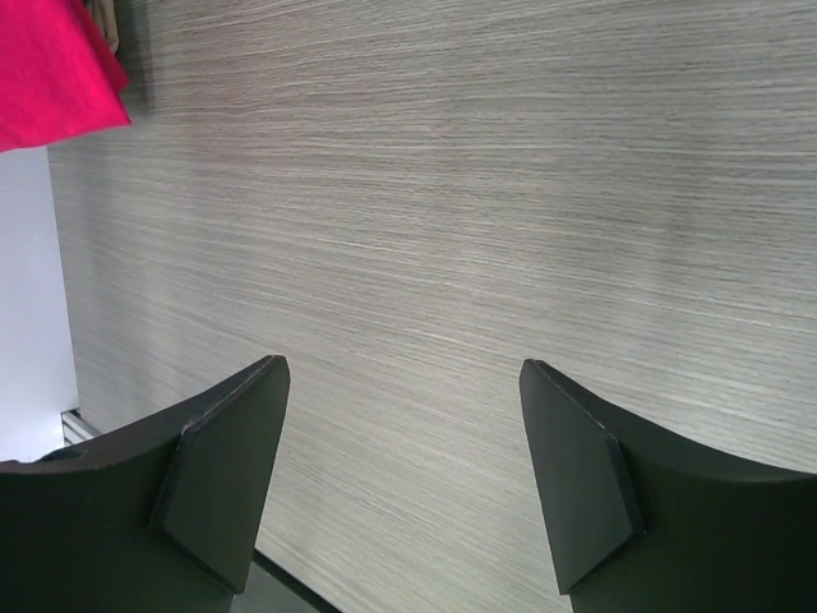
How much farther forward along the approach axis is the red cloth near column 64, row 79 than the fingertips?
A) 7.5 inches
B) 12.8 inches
B
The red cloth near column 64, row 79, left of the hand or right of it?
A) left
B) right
A
